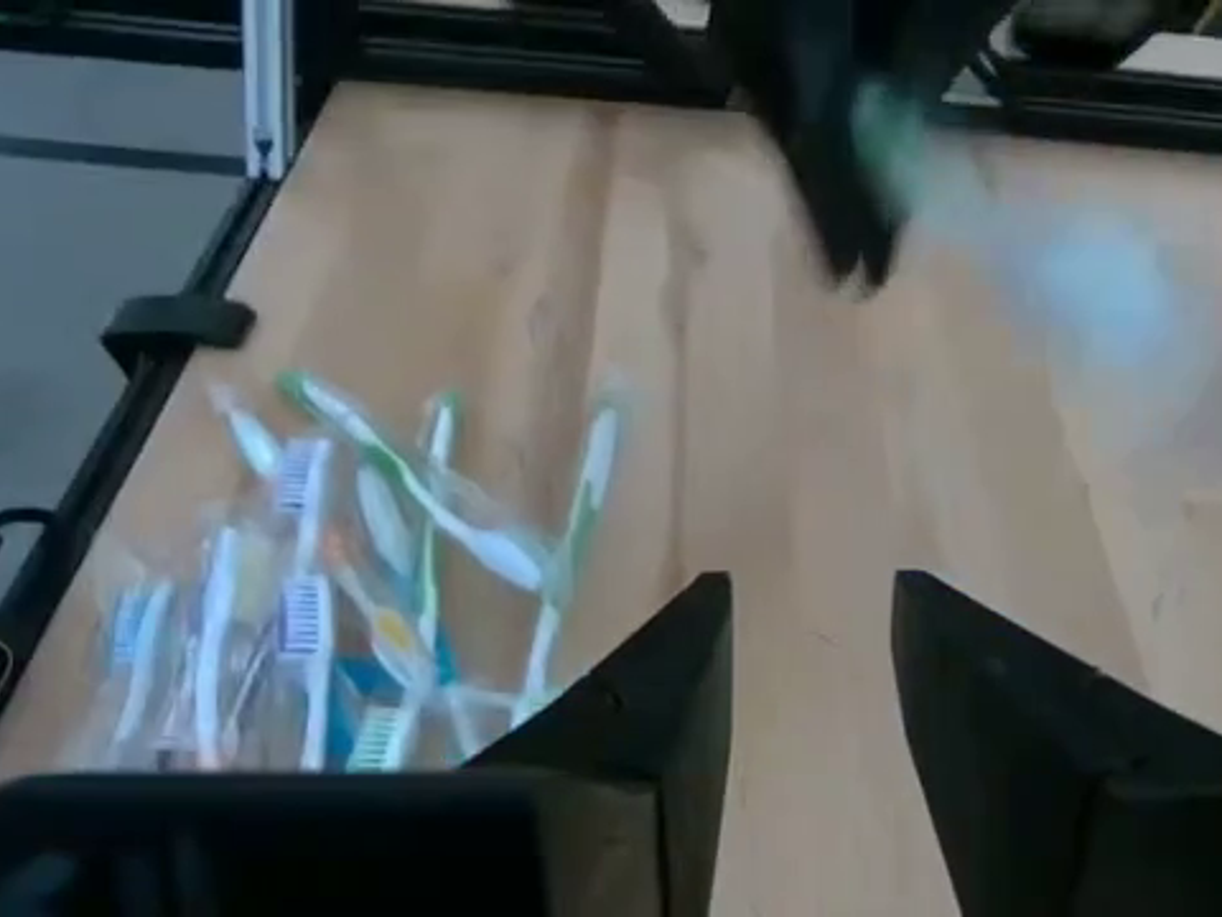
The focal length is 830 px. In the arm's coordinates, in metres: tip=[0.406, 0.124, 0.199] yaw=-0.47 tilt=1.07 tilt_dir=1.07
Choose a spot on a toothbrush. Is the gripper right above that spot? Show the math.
Toothbrush: pixel (497, 548)
Spot straight below the gripper: below the image
Gap right in the image ≈ -0.093 m
Gap up in the image ≈ 0.133 m
Image right, in the arm's axes = (cos(yaw), sin(yaw)) = (cos(-0.47), sin(-0.47)) = (0.892, -0.453)
Image up, in the arm's axes = (-sin(yaw), cos(yaw)) = (0.453, 0.892)
Move = gap right * image right + gap up * image up = -0.093 * (0.892, -0.453) + 0.133 * (0.453, 0.892) = (-0.023, 0.161) m
New position = tip + move = (0.406, 0.124) + (-0.023, 0.161) = (0.383, 0.285) m
Distance to move = sqrt((-0.023)^2 + 0.161^2) = 0.163 m
Lined up (within 0.02 m)? 0.163 >= 0.02, so no
